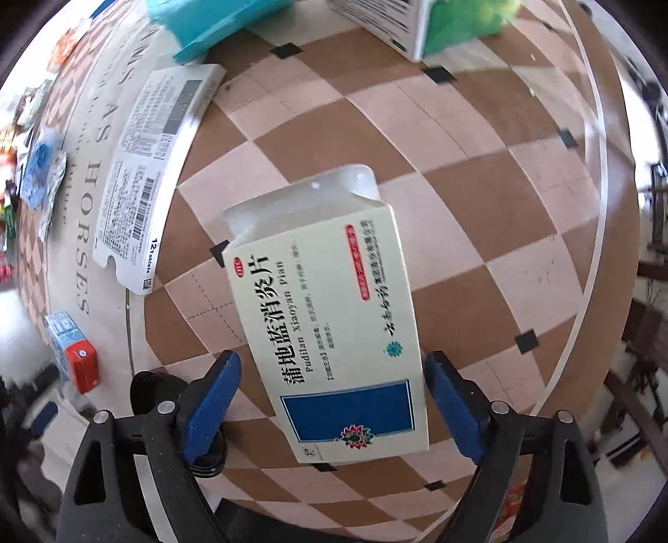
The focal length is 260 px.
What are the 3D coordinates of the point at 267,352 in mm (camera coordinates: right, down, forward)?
(-20, 22, 79)

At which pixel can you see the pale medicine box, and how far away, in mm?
(330, 330), 75 mm

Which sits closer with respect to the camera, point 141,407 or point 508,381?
point 508,381

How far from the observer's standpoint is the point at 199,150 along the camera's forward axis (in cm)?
10.2

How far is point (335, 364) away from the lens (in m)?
0.08

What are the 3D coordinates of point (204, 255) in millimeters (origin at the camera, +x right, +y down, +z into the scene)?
(-61, -14, 113)

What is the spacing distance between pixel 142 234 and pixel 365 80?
135 millimetres

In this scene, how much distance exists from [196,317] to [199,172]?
73 millimetres

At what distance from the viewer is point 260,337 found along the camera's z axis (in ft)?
0.26

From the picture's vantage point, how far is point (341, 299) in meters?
0.07

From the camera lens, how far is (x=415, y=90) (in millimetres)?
82

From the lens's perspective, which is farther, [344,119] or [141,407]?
[141,407]

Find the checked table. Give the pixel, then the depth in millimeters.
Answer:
[480,201], 87 millimeters

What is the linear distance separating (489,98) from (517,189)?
1.72 inches

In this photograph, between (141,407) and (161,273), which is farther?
(141,407)

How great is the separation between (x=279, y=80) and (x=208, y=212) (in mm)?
71

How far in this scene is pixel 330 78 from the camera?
86 millimetres

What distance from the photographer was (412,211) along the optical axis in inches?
3.65

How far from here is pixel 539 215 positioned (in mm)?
83
